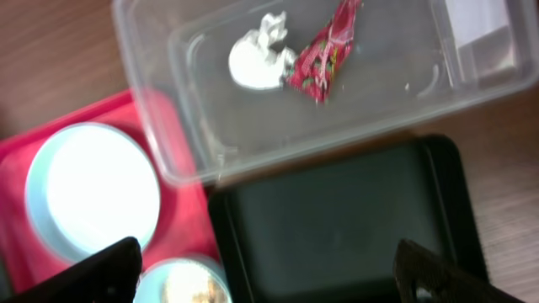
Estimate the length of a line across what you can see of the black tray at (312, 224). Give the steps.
Physical span: about 28.1 cm
Edges: (224, 263), (470, 205)
Span in the image = sqrt((470 - 224)^2 + (263 - 205)^2) = 253 px
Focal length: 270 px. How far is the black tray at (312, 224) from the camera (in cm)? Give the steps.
Distance = focal length * physical span / span in the image = 270 * 28.1 / 253 = 30.0 cm
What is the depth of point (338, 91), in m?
0.320
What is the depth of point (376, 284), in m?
0.325
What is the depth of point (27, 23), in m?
0.367
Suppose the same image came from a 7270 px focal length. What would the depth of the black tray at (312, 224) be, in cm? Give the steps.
Distance = focal length * physical span / span in the image = 7270 * 28.1 / 253 = 807.5 cm
